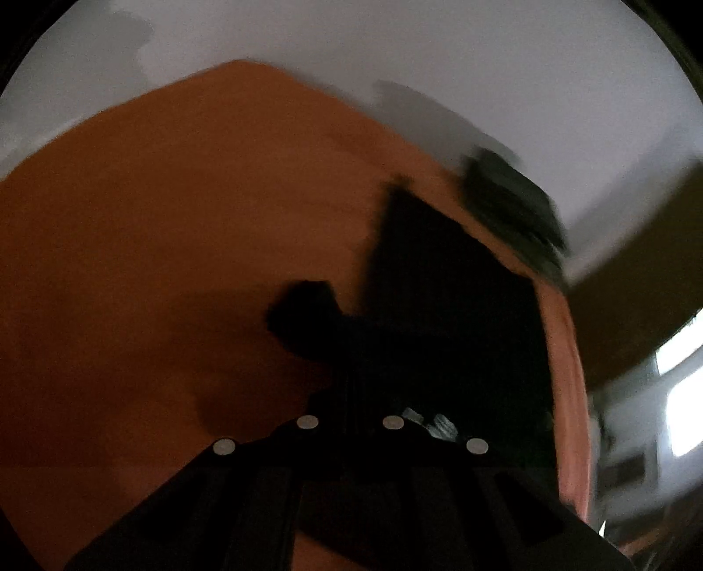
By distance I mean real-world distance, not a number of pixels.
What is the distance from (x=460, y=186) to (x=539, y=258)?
12.37 inches

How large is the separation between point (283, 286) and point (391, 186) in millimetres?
347

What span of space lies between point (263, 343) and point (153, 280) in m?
0.127

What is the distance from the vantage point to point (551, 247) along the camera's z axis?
59.3 centimetres

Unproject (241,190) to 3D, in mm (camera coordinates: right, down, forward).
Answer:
(-145, -139, 322)

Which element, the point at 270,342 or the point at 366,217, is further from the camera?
the point at 366,217

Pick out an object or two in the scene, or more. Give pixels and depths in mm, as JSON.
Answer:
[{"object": "orange cover", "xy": [175, 219], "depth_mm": 254}]

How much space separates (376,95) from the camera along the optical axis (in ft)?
2.314

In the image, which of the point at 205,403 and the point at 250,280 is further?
the point at 250,280

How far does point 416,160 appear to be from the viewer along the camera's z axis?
2.184 feet

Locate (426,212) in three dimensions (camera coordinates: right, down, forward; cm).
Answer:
(15.3, -16.7, 51.3)

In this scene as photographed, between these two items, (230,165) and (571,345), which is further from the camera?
(571,345)

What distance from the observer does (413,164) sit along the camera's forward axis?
0.640 metres

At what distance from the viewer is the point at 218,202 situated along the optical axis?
295mm

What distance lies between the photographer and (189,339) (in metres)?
0.204

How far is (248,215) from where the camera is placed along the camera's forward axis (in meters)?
0.306

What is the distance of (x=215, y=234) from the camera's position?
0.271 m

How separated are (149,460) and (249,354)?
133 millimetres
